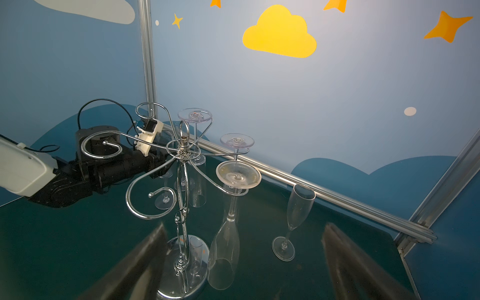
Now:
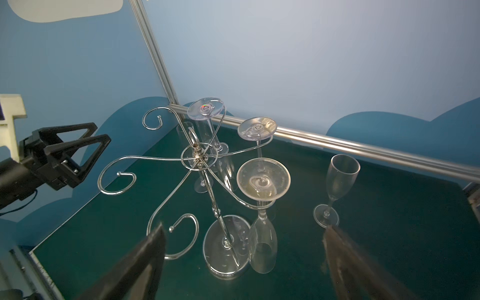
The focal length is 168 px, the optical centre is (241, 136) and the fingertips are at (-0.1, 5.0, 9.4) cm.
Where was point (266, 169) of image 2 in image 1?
[241, 169]
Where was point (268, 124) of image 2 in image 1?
[246, 141]
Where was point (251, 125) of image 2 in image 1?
[232, 138]
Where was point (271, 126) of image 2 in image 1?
[249, 142]
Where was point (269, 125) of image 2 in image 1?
[247, 141]
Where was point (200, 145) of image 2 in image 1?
[188, 138]
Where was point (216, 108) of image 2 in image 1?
[204, 117]
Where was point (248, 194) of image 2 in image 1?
[225, 182]
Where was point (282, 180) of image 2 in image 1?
[254, 178]
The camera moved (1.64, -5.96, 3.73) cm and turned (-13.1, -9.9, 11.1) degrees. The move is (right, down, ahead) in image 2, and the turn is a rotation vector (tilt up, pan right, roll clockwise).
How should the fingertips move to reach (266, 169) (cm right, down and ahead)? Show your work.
In image 1: (241, 169)
Lens distortion: small
With the camera's turn undone = (241, 169) rotated by (13.1, 9.9, -11.1) degrees = (273, 127)
Disparity in y = 127 − 169 = -42 px
Pixels from centre = 127 − 136 = -9 px
Depth = (focal length × move down − pixels from centre × move ahead) / disparity = (168 × (-5.96) − (-9) × 3.73) / (-42) = (-1001.28 − (-33.57)) / (-42) = -967.71 / (-42) = 23.0 cm
Right of the camera ≈ 3.4 cm
Down from the camera ≈ 4.2 cm
From the fingertips = (right, down, depth) − fingertips = (3.4, 4.2, 23.0) − (-0.1, 5.0, 9.4) = (3.5, -0.8, 13.6) cm
Between the fingers? no
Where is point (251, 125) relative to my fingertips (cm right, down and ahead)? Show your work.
In image 1: (232, 138)
Lens distortion: small
With the camera's turn undone = (232, 138) rotated by (13.1, 9.9, -11.1) degrees = (258, 98)
Disparity in y = 98 − 125 = -27 px
Pixels from centre = 98 − 136 = -38 px
Depth = (focal length × move down − pixels from centre × move ahead) / disparity = (168 × (-5.96) − (-38) × 3.73) / (-27) = (-1001.28 − (-141.74)) / (-27) = -859.54 / (-27) = 31.8 cm
Right of the camera = (x − centre x) × depth / focal length = (251 − 241) × 31.8 / 168 = 1.9 cm
Down from the camera = (y − centre y) × depth / focal length = (125 − 136) × 31.8 / 168 = -2.1 cm
From the fingertips = (right, down, depth) − fingertips = (1.9, -2.1, 31.8) − (-0.1, 5.0, 9.4) = (2.0, -7.1, 22.4) cm
Between the fingers? no
